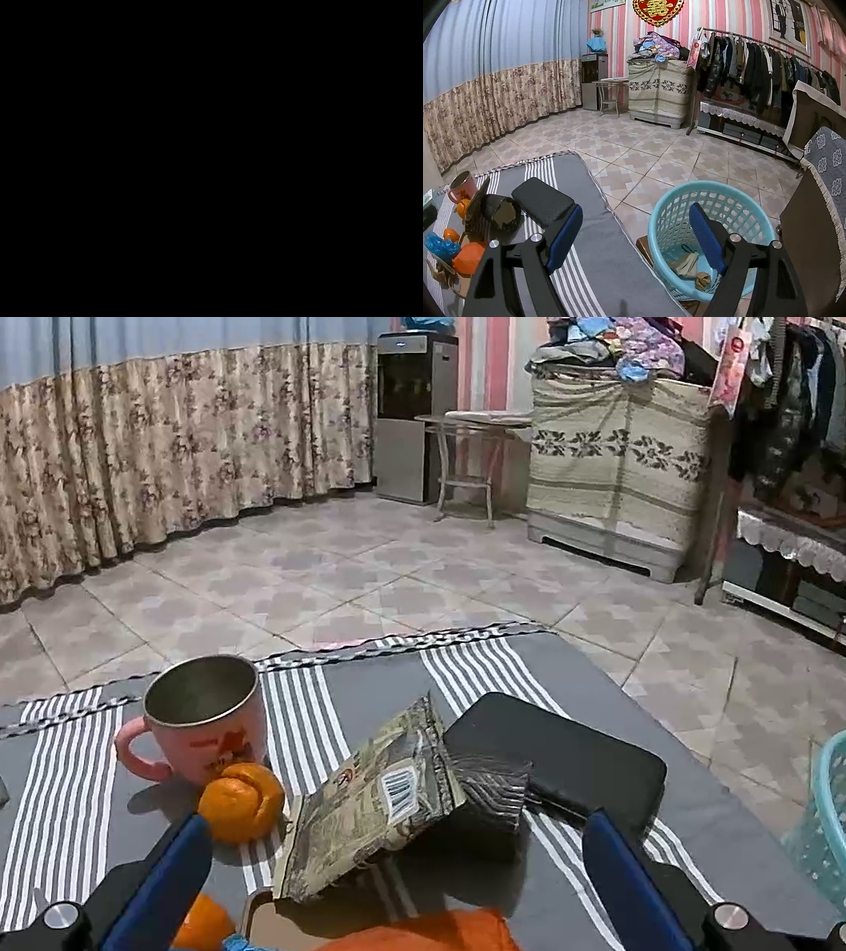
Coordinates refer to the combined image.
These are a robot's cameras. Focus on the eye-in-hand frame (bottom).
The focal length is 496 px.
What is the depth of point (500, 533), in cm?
231.3
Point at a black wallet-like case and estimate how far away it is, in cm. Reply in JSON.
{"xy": [555, 761], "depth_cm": 32.2}
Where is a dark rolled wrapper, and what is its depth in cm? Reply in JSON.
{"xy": [495, 793], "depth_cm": 24.1}
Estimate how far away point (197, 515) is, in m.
2.315
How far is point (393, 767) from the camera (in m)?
0.242
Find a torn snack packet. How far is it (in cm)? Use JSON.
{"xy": [373, 805], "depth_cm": 23.2}
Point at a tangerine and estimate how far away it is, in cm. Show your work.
Location: (239, 799)
Edge pixels: (221, 767), (263, 839)
Span in the image = √((263 - 221)² + (839 - 767)²) = 83 px
Real span ≈ 4.8 cm
Depth = focal length × real span / span in the image = 496 × 4.8 / 83 = 28.7 cm
